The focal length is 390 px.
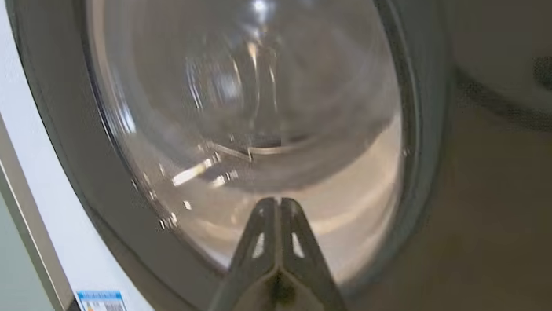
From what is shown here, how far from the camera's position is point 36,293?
22.50 inches

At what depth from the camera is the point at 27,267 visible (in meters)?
0.543

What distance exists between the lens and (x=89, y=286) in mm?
560

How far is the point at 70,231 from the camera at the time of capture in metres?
0.507

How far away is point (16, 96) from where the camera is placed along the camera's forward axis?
413 mm

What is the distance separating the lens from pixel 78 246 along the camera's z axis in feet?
1.709

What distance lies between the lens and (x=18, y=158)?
45.4 centimetres

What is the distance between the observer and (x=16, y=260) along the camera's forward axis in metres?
0.536

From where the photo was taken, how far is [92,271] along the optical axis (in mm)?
544
